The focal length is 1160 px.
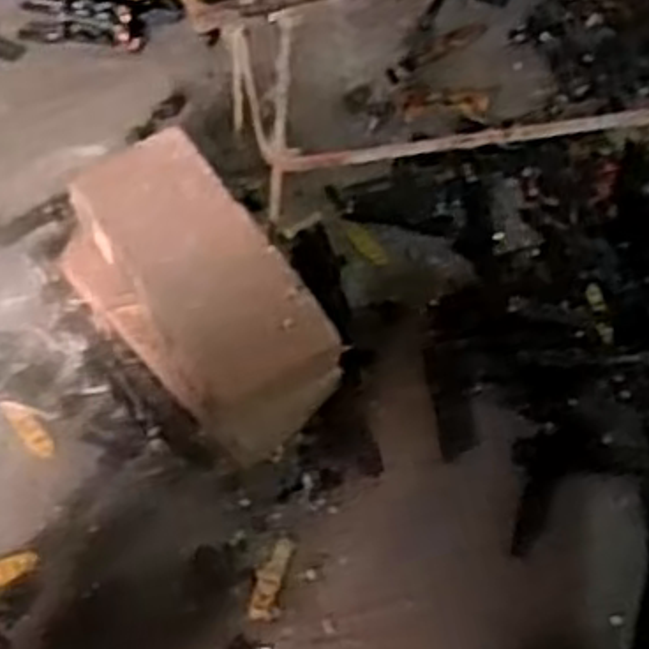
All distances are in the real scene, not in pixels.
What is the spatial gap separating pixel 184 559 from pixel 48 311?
21.5 cm

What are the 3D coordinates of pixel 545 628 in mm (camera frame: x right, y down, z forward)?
(144, 200, 794)

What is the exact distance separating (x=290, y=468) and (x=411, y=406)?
0.11 m

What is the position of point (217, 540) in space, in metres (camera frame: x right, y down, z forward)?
(-0.075, 0.151, 0.815)

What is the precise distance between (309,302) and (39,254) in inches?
9.04

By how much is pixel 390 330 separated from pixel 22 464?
0.967 feet

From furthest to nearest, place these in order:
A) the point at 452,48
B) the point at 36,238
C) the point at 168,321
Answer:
the point at 452,48, the point at 36,238, the point at 168,321

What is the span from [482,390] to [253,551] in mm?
206

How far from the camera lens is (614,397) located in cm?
85.1

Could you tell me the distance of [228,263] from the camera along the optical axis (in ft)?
2.64

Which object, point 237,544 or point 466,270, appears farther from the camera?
point 466,270

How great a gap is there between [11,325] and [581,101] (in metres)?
0.49

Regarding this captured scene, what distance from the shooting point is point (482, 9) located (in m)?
1.00

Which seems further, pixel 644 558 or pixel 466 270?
pixel 466 270

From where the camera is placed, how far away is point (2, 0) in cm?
97.4

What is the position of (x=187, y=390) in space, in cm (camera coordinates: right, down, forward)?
(-9.9, 4.8, 83.9)

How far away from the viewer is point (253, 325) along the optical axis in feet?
2.59

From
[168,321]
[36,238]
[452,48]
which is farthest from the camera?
[452,48]

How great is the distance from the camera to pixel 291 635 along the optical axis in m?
0.80

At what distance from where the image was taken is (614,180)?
92.0 centimetres

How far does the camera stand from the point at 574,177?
3.036 ft

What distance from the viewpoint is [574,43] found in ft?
3.22

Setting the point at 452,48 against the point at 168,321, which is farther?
the point at 452,48
